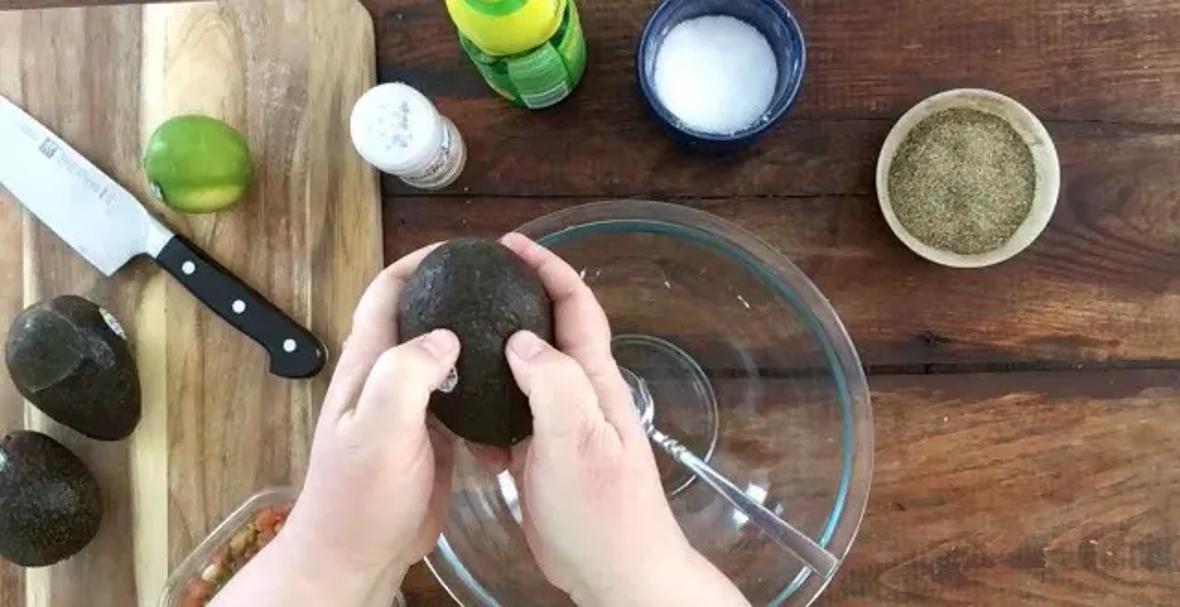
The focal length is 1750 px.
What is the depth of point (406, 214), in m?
1.02
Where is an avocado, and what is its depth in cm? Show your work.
Position in the image: (482, 331)
Edge pixels: (465, 238), (495, 445)
Apparent span = sqrt((495 - 465)^2 + (445 - 238)^2) = 209 px
Physical span ≈ 9.4 cm
Depth = focal length * physical span / apparent span = 1750 * 9.4 / 209 = 78.7 cm
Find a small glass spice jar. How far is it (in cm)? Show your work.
Position in the image: (408, 137)
Edge pixels: (358, 100), (458, 176)
Apparent span = sqrt((458 - 358)^2 + (176 - 100)^2) = 126 px
Physical span ≈ 6.8 cm
Depth = focal length * physical span / apparent span = 1750 * 6.8 / 126 = 94.4 cm
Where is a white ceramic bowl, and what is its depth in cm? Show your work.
Position in the image: (1022, 130)
Edge pixels: (891, 131), (1055, 207)
Apparent span = sqrt((1055 - 891)^2 + (207 - 131)^2) = 181 px
Physical span ≈ 10.3 cm
Depth = focal length * physical span / apparent span = 1750 * 10.3 / 181 = 99.6 cm
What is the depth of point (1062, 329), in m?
1.01
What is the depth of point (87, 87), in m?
1.04
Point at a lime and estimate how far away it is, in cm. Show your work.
Position in the image: (198, 165)
Edge pixels: (144, 152), (251, 176)
Apparent span = sqrt((251 - 144)^2 + (176 - 152)^2) = 110 px
Physical span ≈ 6.2 cm
Depth = focal length * physical span / apparent span = 1750 * 6.2 / 110 = 98.6 cm
